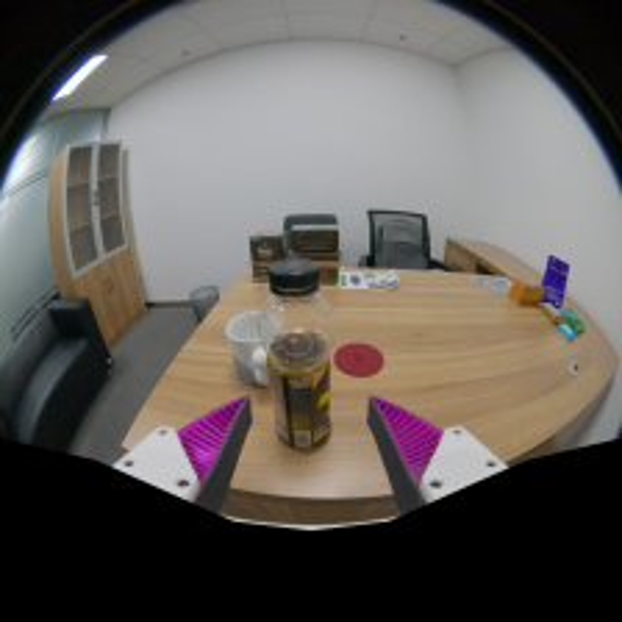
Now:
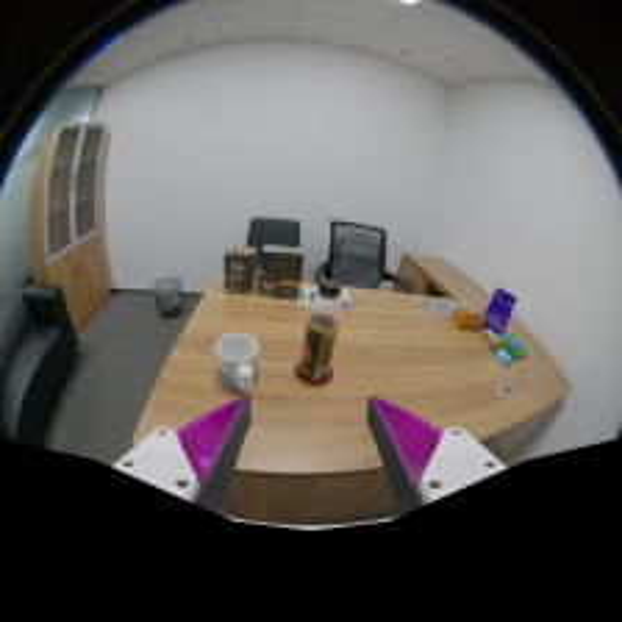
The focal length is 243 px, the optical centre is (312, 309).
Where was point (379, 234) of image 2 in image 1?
[419, 220]
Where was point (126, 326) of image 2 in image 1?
[162, 337]
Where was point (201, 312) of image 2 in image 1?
[224, 303]
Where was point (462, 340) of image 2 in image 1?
[524, 315]
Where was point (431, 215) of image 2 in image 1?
[469, 197]
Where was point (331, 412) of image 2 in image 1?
hidden
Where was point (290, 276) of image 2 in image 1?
[326, 256]
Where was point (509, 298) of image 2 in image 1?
[562, 266]
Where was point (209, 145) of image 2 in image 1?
[231, 149]
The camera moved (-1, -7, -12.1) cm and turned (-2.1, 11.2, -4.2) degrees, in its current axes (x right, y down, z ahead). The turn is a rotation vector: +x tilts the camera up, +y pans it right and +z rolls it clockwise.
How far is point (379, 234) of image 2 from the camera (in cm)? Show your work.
In image 1: (419, 220)
Lens distortion: too large to triangulate
Depth by eye ~ 166.8 cm
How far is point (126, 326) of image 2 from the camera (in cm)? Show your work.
In image 1: (162, 337)
Lens distortion: too large to triangulate
Depth by eye ~ 160.8 cm
